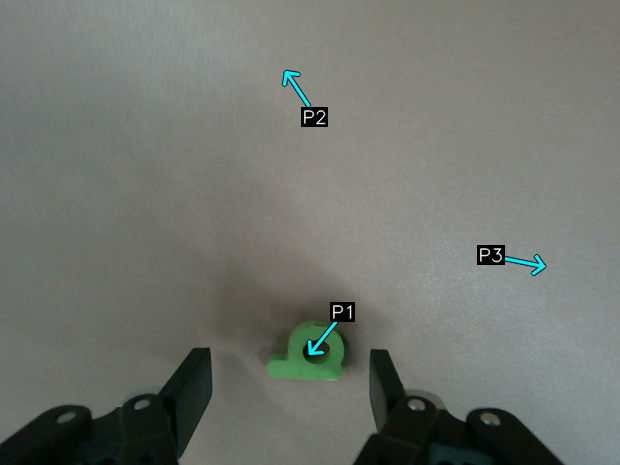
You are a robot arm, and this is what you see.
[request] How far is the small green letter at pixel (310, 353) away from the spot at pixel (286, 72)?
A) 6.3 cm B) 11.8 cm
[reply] B
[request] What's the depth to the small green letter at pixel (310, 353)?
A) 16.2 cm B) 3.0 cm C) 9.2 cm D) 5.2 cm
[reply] A
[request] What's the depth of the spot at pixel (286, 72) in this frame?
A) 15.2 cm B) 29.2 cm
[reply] A
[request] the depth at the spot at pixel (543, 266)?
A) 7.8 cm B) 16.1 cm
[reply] B
